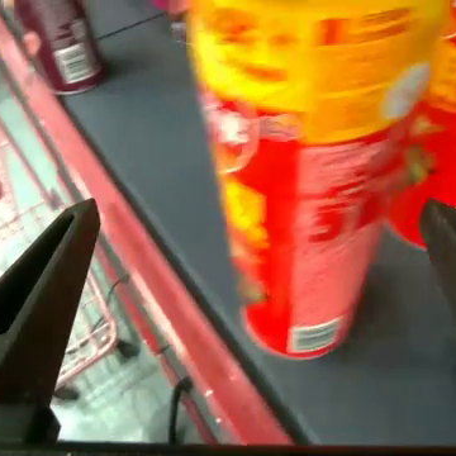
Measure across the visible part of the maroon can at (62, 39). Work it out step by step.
Actual size ≈ 5.6 cm
Edges: (35, 52), (89, 28)
Apparent size = √((89 - 35)² + (52 - 28)²) = 59 px
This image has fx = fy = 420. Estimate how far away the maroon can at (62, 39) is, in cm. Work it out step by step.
Depth = focal length × actual size / apparent size = 420 × 5.6 / 59 = 39.9 cm
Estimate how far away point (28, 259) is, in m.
0.094
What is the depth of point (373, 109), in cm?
10.1
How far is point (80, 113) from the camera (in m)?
0.401
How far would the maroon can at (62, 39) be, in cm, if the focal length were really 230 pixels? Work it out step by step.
Depth = focal length × actual size / apparent size = 230 × 5.6 / 59 = 21.8 cm
